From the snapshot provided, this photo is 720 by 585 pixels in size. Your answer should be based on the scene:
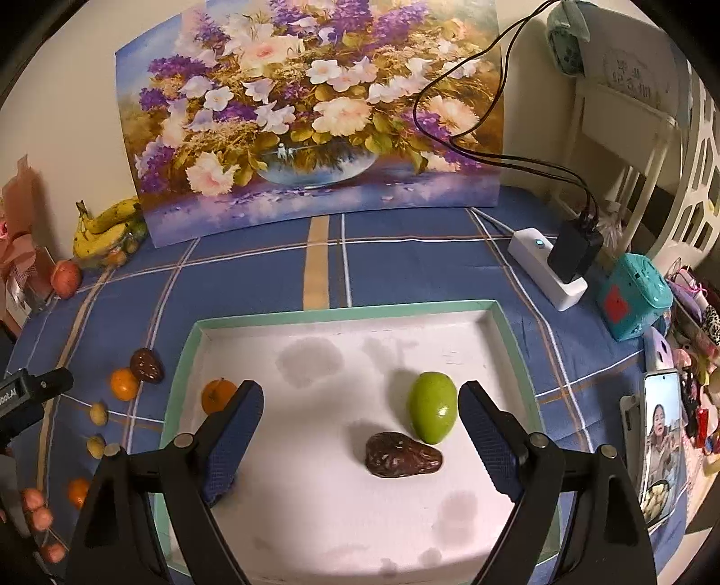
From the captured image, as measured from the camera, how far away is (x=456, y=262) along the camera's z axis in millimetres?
310

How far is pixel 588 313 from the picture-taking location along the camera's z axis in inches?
9.81

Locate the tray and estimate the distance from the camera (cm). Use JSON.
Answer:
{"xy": [342, 311], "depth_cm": 23.9}

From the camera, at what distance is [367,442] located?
0.576ft

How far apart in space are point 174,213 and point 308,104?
0.27 meters

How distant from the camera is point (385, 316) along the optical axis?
0.24 m

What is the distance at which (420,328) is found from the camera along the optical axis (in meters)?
0.25

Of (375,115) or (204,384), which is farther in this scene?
(375,115)

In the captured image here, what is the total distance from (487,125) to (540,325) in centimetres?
28.9

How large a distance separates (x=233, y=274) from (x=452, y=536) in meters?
0.35

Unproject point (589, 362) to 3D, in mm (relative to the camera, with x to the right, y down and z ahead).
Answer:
(242, 56, 210)

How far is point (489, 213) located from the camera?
378 millimetres

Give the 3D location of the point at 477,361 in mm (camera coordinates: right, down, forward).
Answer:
(106, 47, 227)

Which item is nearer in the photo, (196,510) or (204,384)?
(196,510)

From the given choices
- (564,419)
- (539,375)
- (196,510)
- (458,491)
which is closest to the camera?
(196,510)

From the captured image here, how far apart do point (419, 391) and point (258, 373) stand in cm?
14.1

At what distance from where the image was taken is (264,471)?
17.7cm

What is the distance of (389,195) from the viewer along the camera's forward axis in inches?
14.64
